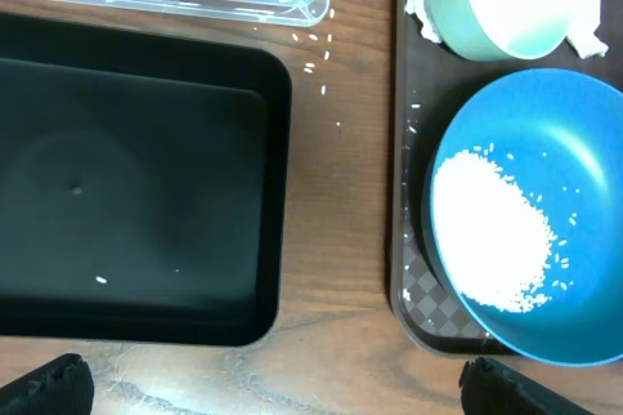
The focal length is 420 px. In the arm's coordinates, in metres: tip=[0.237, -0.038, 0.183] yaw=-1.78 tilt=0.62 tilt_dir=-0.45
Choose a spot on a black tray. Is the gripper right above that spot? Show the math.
Black tray: pixel (74, 195)
Where the gripper would land: (226, 323)
Gap right in the image: about -0.101 m
Gap up in the image: about 0.081 m
Image right, in the arm's axes = (cos(yaw), sin(yaw)) = (cos(-1.78), sin(-1.78)) = (-0.208, -0.978)
Image up, in the arm's axes = (-sin(yaw), cos(yaw)) = (0.978, -0.208)
Move = gap right * image right + gap up * image up = -0.101 * (-0.208, -0.978) + 0.081 * (0.978, -0.208) = (0.100, 0.082) m
Target = tip + move = (0.237, -0.038) + (0.100, 0.082) = (0.337, 0.044) m
Distance to move = sqrt(0.100^2 + 0.082^2) = 0.129 m
Lined up (within 0.02 m)? 0.129 >= 0.02, so no
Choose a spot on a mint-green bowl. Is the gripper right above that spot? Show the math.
Mint-green bowl: pixel (497, 19)
Where the gripper would land: (226, 323)
Gap right in the image: about 0.210 m
Gap up in the image: about 0.240 m
Image right, in the arm's axes = (cos(yaw), sin(yaw)) = (cos(-1.78), sin(-1.78)) = (-0.208, -0.978)
Image up, in the arm's axes = (-sin(yaw), cos(yaw)) = (0.978, -0.208)
Move = gap right * image right + gap up * image up = 0.210 * (-0.208, -0.978) + 0.240 * (0.978, -0.208) = (0.191, -0.255) m
Target = tip + move = (0.237, -0.038) + (0.191, -0.255) = (0.428, -0.293) m
Distance to move = sqrt(0.191^2 + (-0.255)^2) = 0.319 m
Lined up (within 0.02 m)? 0.319 >= 0.02, so no
